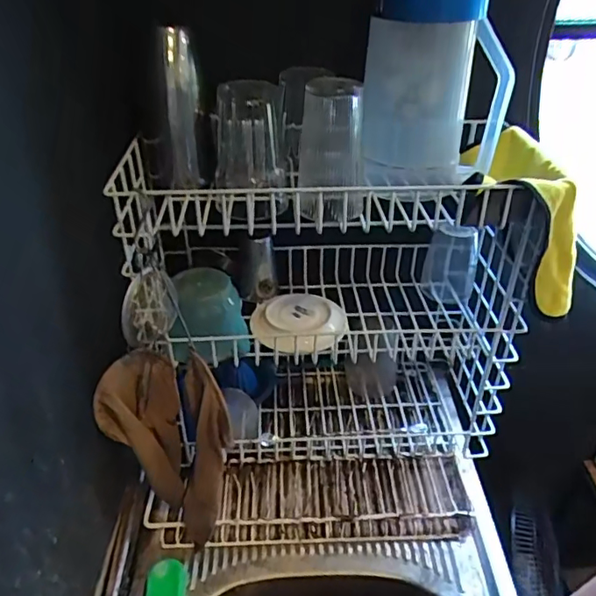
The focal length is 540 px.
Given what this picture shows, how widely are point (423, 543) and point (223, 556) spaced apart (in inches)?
10.50

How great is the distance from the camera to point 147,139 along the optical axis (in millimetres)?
658

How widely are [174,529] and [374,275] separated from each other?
1.525ft

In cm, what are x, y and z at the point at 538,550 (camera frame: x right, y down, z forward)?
(49.4, 51.9, 110.5)

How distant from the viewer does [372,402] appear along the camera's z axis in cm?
88.8

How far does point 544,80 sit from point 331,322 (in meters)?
0.470

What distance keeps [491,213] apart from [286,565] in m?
0.504

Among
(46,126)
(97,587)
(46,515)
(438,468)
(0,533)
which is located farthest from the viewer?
(438,468)

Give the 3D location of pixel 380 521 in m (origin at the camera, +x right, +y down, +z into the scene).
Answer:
(0.112, 0.303, 0.728)

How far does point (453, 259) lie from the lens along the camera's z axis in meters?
0.850

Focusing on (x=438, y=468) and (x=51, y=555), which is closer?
(x=51, y=555)

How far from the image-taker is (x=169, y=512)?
734mm

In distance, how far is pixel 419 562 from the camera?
701 millimetres

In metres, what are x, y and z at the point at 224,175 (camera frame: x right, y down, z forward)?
(-0.083, -0.138, 0.610)

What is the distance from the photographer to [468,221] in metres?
0.590

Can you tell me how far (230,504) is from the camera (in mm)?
793

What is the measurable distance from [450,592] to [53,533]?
47.5 cm

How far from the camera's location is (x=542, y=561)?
111.0cm

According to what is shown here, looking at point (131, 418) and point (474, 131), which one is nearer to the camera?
point (131, 418)

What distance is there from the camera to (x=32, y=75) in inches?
25.47

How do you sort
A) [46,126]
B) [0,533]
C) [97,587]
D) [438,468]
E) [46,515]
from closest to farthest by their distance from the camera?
[0,533], [46,515], [97,587], [46,126], [438,468]

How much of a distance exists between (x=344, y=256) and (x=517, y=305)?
0.889 feet

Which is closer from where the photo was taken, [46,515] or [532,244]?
[46,515]
